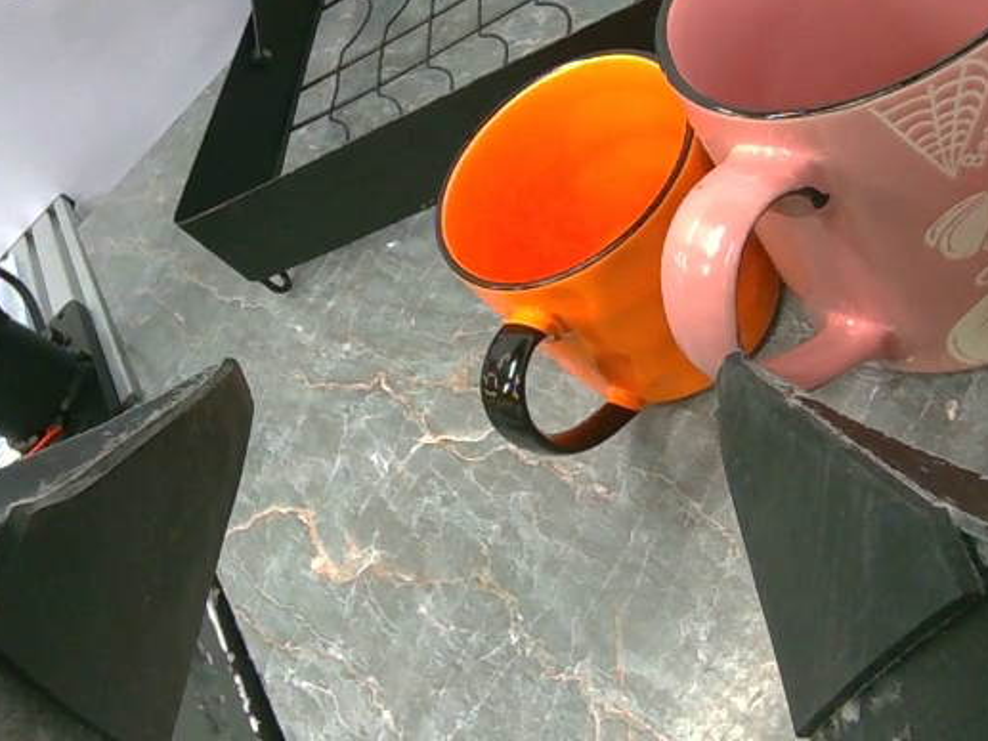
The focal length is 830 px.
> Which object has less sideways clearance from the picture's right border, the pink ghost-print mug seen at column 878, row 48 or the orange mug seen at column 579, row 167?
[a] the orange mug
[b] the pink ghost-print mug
[b]
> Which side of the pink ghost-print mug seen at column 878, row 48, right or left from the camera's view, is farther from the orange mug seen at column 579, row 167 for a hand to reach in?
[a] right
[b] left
[a]
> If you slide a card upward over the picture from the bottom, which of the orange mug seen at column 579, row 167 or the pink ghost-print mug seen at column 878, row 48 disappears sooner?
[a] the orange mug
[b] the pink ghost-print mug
[a]
